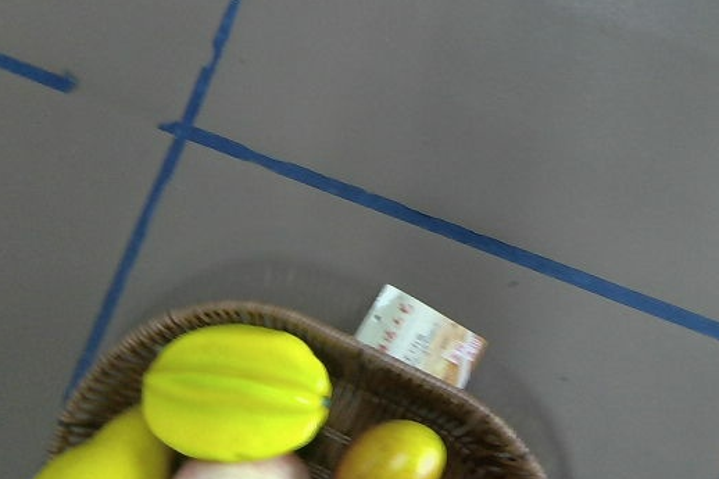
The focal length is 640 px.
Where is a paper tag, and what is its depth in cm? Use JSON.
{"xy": [403, 326], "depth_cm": 39.4}
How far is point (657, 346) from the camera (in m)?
0.387
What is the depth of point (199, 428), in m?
0.340
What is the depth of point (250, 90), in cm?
43.2
